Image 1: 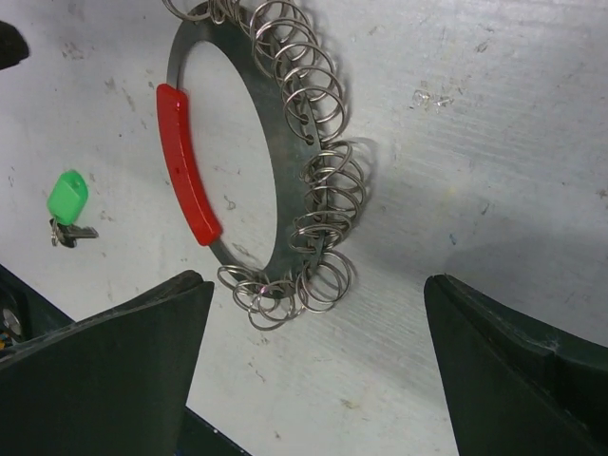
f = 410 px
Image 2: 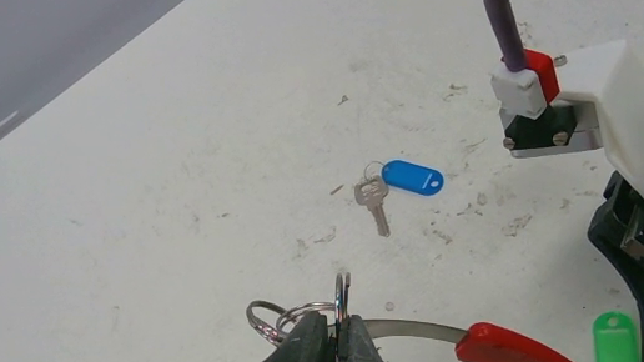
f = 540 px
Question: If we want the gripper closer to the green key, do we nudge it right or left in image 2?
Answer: right

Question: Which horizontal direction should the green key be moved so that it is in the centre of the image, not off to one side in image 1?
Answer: right

